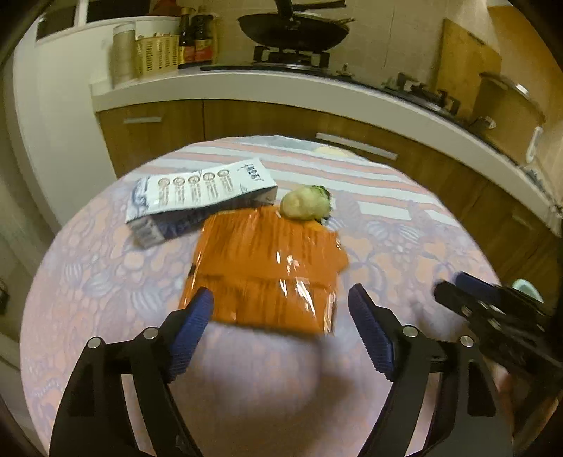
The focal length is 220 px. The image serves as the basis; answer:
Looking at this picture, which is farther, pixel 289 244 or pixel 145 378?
pixel 289 244

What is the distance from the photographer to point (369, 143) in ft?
1.067

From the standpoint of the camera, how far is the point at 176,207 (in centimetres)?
15.5

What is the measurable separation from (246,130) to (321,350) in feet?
1.229

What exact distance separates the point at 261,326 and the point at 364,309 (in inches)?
3.00

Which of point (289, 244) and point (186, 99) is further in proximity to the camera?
point (186, 99)

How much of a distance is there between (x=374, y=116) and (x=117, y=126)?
613 mm

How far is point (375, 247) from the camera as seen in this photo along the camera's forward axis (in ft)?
0.643

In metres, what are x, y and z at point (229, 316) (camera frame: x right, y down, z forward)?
(-0.034, 0.054, 0.132)

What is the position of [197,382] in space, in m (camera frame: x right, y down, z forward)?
(-0.054, 0.095, 0.106)

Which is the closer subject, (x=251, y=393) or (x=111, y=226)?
(x=251, y=393)

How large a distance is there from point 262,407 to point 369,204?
22.7 centimetres

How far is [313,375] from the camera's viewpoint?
0.118 meters

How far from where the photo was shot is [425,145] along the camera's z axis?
11.39 inches

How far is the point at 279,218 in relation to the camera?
150 millimetres

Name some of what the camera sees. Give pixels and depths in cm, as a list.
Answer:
- orange wrapper (267,274): 13.2 cm

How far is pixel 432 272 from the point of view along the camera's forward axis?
0.590 feet

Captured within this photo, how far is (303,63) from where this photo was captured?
0.454 metres
